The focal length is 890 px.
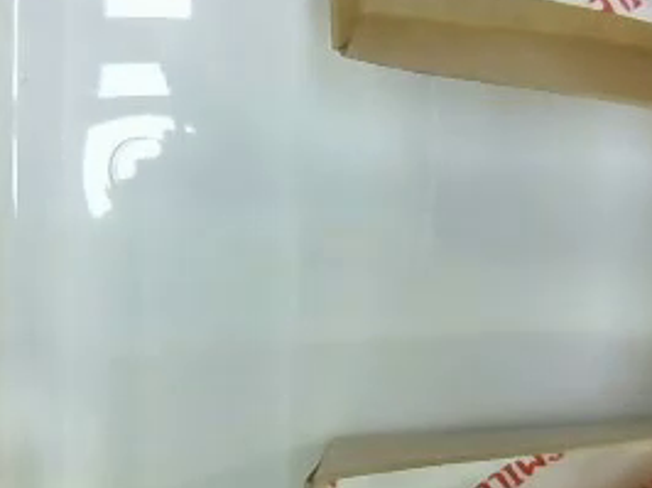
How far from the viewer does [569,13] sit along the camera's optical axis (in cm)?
16.3

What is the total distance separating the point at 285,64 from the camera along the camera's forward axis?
15.9 cm

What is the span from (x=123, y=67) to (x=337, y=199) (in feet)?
0.151

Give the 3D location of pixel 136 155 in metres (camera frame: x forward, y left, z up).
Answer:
(0.158, 0.034, 0.016)

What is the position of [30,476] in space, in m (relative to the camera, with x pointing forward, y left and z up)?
(0.165, 0.058, -0.046)

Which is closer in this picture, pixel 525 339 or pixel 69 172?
pixel 69 172

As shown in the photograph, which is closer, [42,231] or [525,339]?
[42,231]

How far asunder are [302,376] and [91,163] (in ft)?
0.189

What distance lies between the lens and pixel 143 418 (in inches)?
6.64

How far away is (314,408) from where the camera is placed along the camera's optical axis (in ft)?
0.570

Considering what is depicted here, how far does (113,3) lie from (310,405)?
0.085 metres

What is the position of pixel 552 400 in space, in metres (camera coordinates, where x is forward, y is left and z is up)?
(0.181, -0.048, -0.032)

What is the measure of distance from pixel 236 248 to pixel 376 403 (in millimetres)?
42

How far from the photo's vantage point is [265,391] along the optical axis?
17.1 cm

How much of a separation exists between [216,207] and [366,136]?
1.20 inches

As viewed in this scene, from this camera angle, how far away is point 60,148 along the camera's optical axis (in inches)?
6.09

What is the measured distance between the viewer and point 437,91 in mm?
164

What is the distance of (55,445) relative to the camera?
0.166m

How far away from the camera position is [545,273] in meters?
0.175

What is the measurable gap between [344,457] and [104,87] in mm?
86
